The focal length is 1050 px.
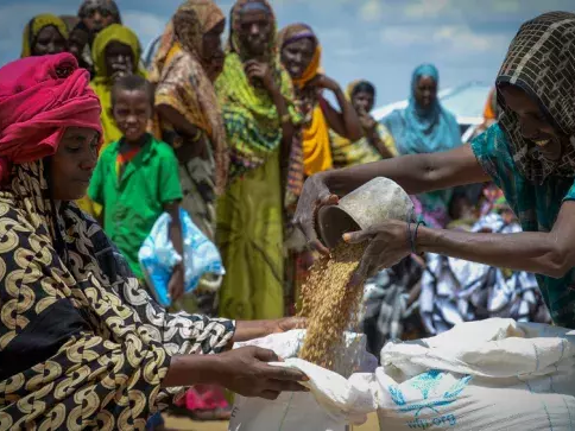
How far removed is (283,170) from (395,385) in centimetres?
467

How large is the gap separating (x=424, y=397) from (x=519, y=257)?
0.56 metres

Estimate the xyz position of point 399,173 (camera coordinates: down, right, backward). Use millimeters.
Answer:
(-163, 440, -4122)

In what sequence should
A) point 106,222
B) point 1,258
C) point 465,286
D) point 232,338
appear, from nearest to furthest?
point 1,258
point 232,338
point 106,222
point 465,286

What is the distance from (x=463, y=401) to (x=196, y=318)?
3.56ft

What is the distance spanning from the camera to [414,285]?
29.4ft

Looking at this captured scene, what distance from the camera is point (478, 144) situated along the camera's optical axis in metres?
3.99

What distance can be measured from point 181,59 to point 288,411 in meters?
4.22

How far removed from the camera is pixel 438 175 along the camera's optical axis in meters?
4.11

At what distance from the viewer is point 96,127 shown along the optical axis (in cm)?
361

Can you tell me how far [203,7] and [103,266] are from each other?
4365 millimetres

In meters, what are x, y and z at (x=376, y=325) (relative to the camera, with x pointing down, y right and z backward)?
(0.91, 0.73, -8.69)

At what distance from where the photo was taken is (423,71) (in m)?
11.2

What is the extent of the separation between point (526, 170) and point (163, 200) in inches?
133

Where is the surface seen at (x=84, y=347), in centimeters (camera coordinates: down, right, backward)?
(41, -63, -330)

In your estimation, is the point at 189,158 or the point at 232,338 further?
the point at 189,158

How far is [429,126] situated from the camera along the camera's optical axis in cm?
1106

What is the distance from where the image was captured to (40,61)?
3.51 meters

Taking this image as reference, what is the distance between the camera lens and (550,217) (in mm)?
3657

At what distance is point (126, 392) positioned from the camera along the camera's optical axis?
333 cm

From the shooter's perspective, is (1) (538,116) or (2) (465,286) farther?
(2) (465,286)

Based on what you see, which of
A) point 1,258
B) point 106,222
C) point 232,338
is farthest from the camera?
point 106,222

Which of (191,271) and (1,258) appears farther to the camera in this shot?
(191,271)
